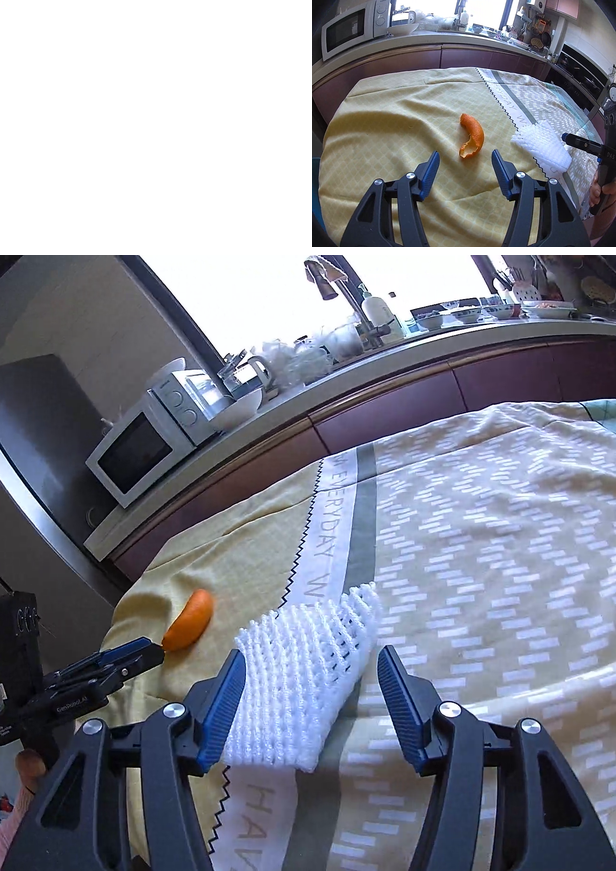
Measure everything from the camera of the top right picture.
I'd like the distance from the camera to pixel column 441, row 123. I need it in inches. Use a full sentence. From the lens, pixel column 441, row 123 is about 6.9 in away.
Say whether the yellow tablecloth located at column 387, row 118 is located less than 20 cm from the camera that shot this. Yes
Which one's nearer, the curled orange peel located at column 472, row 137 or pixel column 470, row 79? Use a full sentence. Comparing the curled orange peel located at column 472, row 137 and pixel column 470, row 79, the smaller distance from the camera belongs to the curled orange peel located at column 472, row 137.
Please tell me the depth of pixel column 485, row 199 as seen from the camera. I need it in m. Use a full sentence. The depth of pixel column 485, row 199 is 0.112 m.
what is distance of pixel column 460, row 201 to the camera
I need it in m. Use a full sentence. The distance from the camera to pixel column 460, row 201 is 0.106 m.
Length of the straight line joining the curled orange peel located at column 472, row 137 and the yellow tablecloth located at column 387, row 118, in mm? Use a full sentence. The actual distance between the curled orange peel located at column 472, row 137 and the yellow tablecloth located at column 387, row 118 is close to 127 mm.
